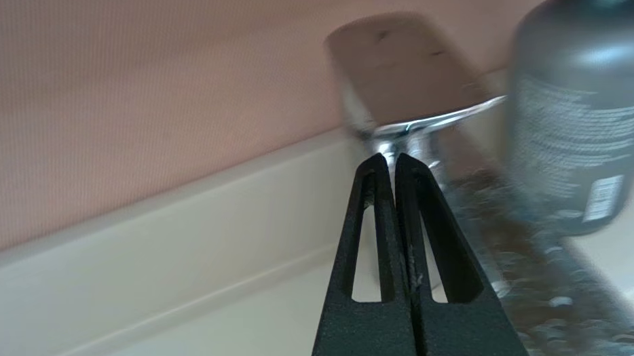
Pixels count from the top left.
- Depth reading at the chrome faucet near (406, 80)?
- 144 millimeters
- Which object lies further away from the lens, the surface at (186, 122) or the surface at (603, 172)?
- the surface at (186, 122)
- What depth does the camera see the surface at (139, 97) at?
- 236 millimeters
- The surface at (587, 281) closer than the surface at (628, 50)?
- yes
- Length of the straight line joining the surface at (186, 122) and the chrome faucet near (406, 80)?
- 148 millimeters
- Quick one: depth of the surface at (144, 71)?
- 229 millimeters
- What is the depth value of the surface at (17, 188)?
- 245 millimeters
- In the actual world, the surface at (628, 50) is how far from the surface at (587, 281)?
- 126 millimeters
